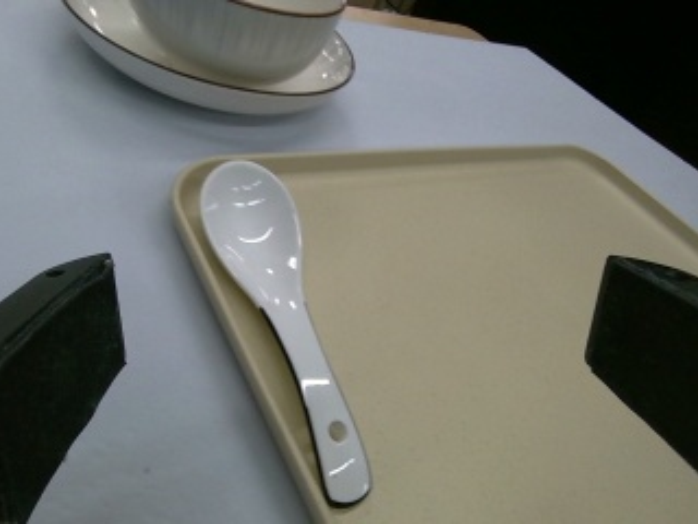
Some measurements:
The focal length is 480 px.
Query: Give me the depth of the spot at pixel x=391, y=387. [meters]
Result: 0.185 meters
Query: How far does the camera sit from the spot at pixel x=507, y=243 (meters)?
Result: 0.288 meters
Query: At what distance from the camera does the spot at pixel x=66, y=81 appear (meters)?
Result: 0.236 meters
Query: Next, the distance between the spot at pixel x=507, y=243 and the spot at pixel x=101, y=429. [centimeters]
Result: 23.4 centimeters
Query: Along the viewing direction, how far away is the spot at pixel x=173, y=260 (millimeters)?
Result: 185 millimeters
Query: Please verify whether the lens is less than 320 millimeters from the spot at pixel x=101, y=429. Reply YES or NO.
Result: YES
